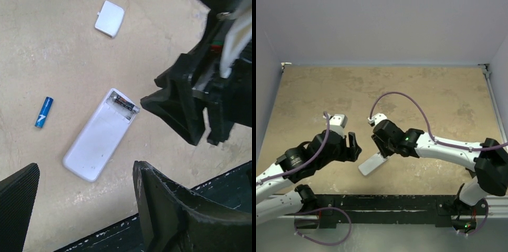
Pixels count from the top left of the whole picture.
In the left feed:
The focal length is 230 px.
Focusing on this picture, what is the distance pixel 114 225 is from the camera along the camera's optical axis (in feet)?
1.086

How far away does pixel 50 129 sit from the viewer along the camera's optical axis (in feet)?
0.979

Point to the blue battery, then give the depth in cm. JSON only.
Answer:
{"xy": [44, 112], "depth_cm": 28.7}

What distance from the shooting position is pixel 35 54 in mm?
294

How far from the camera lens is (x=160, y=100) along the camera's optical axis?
0.761 feet

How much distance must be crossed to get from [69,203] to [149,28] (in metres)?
0.297

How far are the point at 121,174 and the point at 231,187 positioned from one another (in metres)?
0.218

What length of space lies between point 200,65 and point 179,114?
0.085m

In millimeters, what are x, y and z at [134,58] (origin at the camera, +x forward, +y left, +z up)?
(358, -12, 106)

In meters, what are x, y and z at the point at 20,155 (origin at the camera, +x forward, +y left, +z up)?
(0.280, 0.138, -0.039)

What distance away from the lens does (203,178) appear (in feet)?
1.331

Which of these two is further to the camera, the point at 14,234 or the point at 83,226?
the point at 83,226

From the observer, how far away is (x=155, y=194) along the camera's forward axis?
0.377 ft

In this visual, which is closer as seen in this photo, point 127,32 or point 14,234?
point 14,234

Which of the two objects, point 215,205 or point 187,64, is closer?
point 215,205

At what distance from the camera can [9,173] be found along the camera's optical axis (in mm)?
273

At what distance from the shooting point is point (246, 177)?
0.446 m

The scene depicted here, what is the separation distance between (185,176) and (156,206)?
11.48 inches
